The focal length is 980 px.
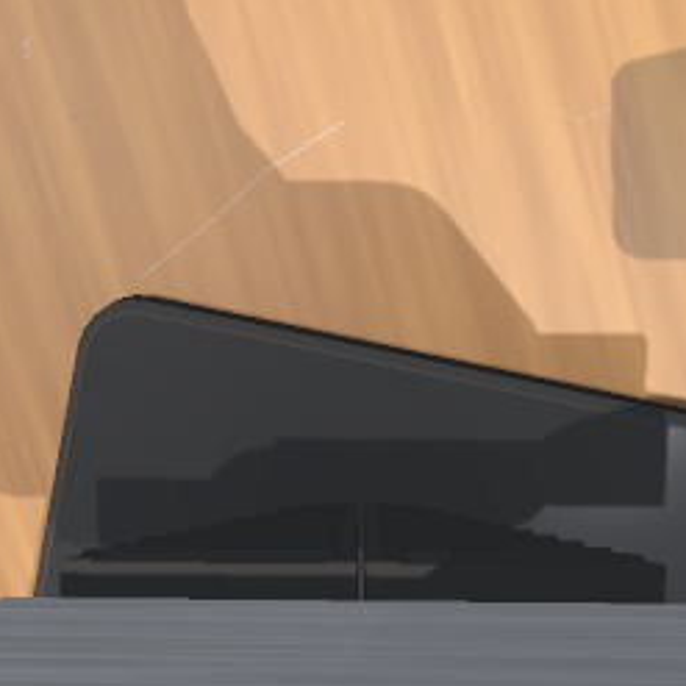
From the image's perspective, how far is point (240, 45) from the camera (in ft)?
0.520

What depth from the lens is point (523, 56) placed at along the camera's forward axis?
158 millimetres

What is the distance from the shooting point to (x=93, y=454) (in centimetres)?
16.7

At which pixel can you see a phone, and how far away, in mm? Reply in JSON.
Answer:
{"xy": [473, 448], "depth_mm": 165}

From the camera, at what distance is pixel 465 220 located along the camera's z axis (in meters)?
0.164

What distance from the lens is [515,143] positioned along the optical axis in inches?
6.34
